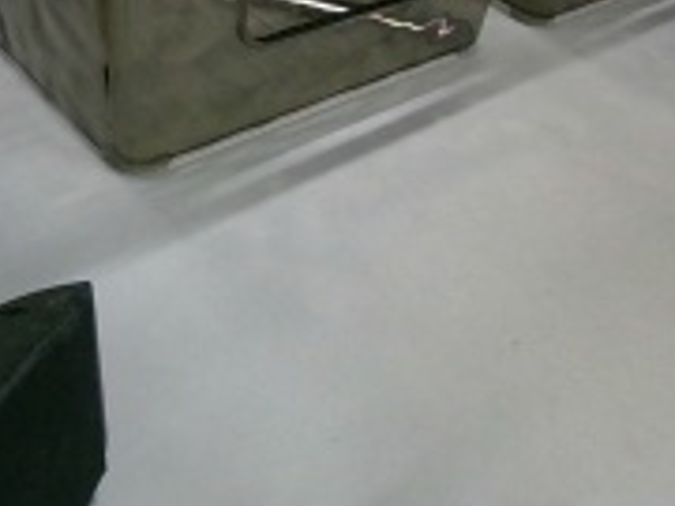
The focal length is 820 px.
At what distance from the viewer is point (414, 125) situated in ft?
0.85

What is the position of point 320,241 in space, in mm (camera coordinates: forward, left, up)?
(216, 4, 3)

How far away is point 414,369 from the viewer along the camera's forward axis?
0.623ft

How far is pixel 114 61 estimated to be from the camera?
197mm

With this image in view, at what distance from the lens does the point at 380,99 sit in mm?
267

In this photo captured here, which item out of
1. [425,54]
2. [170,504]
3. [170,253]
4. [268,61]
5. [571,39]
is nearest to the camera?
[170,504]

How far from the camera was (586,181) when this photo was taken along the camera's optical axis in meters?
0.25

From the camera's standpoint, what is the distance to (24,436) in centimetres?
7.6

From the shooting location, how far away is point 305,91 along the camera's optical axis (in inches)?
9.66

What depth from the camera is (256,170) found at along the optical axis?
0.23 metres

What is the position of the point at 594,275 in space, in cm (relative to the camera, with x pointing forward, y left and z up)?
(22.3, -7.1, -0.6)

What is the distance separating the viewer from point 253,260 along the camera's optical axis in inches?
8.13

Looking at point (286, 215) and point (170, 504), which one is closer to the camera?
point (170, 504)

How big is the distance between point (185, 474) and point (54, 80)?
122 millimetres

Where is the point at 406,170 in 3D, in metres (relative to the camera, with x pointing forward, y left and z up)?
(0.243, -0.021, 0.024)

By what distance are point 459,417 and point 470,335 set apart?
2.5cm

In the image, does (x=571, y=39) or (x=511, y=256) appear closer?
(x=511, y=256)

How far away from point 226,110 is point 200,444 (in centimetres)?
9.8

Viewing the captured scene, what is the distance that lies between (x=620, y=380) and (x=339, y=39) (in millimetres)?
124

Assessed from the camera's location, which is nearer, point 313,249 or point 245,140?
point 313,249

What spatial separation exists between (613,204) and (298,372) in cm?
12.0

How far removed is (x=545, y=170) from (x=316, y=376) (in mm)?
113

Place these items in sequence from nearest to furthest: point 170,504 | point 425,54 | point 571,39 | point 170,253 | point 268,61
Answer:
point 170,504, point 170,253, point 268,61, point 425,54, point 571,39
